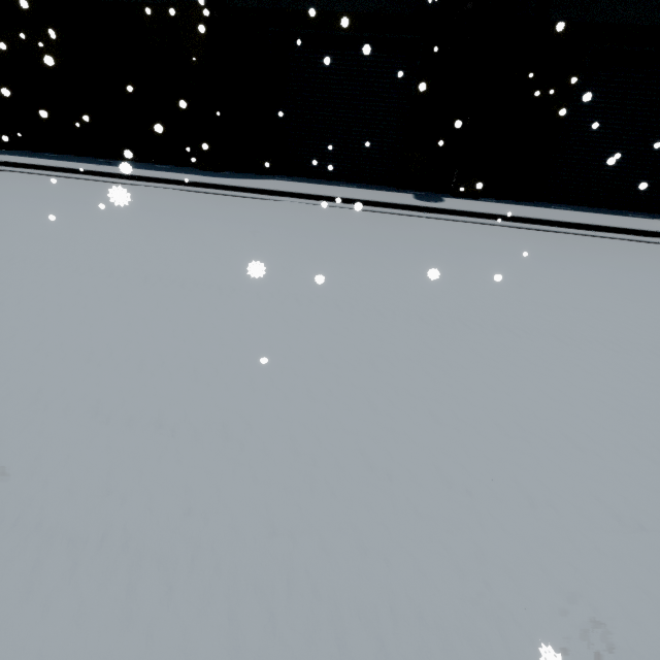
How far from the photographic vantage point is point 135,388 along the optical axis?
3357 millimetres

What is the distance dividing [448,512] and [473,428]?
0.98 m

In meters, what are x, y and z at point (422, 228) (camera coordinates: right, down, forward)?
(2.58, -2.84, 9.21)

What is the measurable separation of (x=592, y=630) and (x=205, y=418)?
3.11 metres

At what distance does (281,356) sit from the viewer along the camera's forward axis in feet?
13.0

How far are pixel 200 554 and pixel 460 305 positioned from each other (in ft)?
15.7

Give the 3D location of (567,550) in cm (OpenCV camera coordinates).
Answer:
(168, 156, 233)

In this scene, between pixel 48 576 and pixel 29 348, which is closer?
pixel 48 576

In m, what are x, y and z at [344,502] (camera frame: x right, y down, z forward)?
(0.11, 1.31, 2.51)

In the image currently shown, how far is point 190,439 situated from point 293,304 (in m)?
2.61

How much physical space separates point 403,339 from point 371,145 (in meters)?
10.8

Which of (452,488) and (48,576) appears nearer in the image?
(48,576)

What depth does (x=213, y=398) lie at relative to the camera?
3309mm

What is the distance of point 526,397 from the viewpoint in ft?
11.9

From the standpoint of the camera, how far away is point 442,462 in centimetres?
288

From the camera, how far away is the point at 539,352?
173 inches

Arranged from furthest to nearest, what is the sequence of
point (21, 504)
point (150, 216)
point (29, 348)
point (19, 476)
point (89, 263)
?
point (150, 216)
point (89, 263)
point (29, 348)
point (19, 476)
point (21, 504)

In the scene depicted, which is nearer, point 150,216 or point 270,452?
point 270,452

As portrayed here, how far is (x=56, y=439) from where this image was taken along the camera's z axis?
2.80 m

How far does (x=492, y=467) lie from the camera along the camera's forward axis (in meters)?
2.86

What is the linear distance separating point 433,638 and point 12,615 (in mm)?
2379

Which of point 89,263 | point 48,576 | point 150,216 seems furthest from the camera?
point 150,216

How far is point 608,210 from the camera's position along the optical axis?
1189cm
